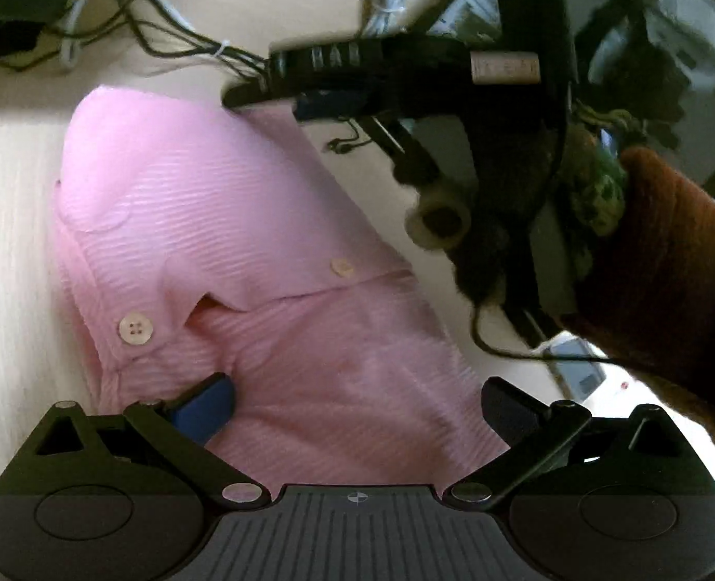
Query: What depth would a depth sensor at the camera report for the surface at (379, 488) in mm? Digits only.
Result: 65
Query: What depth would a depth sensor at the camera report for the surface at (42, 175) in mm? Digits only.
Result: 157
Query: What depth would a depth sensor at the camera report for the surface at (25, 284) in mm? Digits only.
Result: 125
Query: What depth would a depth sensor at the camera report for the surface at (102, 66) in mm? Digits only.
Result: 236
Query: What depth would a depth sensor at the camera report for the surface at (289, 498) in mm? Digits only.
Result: 60
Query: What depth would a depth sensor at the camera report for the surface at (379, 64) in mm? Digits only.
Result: 137
